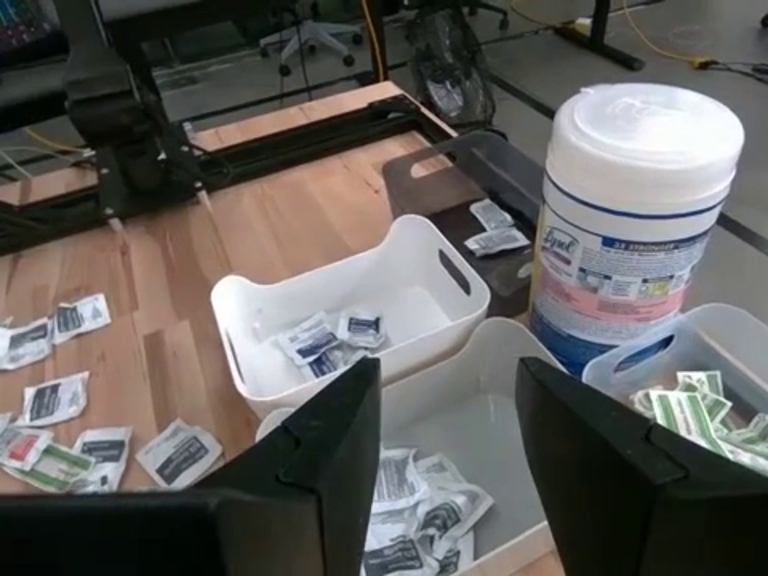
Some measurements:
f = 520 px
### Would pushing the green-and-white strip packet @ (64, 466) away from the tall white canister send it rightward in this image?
no

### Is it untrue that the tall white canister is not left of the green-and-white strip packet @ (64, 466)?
no

